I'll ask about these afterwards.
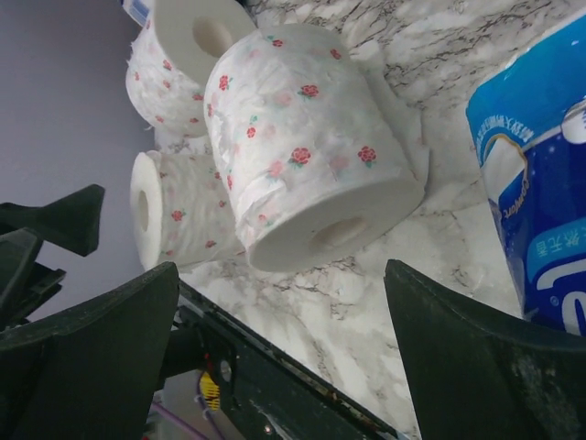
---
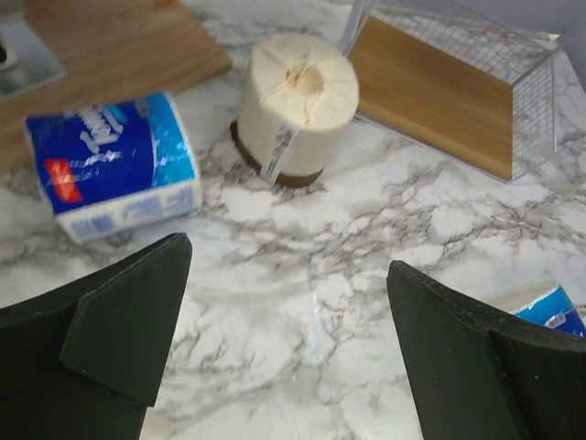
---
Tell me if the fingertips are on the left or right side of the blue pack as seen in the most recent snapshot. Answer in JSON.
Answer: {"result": "right"}
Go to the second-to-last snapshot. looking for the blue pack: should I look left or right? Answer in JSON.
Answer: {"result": "right"}
